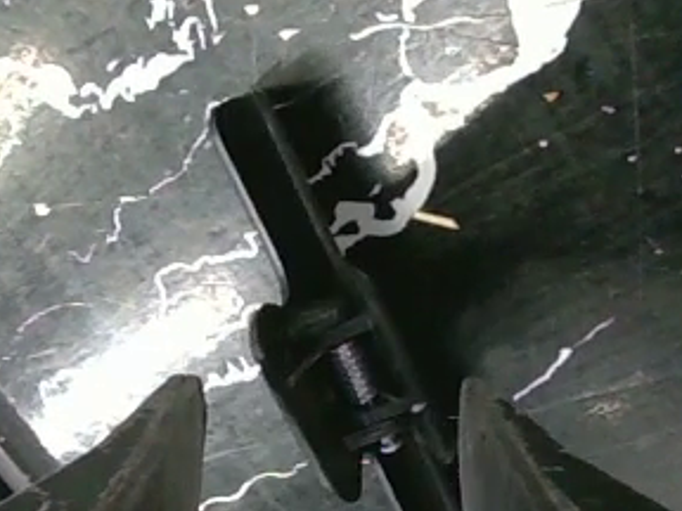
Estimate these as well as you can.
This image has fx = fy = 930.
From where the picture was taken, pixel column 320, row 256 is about 0.17 m away.
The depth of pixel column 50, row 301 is 0.22 m.
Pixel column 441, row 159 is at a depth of 0.17 m.
